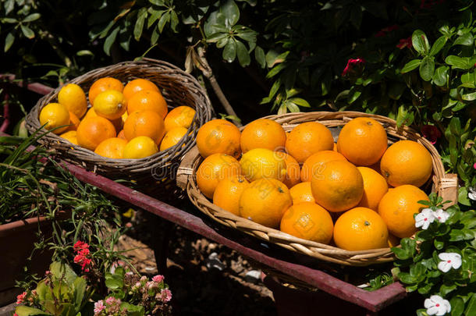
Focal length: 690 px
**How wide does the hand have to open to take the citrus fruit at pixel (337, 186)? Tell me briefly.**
Probably around 7.4 cm.

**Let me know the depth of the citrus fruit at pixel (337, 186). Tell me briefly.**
Somewhere near 97.3 cm.

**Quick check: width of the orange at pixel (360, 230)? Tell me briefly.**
Around 7.5 cm, I'd say.

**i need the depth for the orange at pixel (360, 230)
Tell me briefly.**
94.7 cm from the camera.

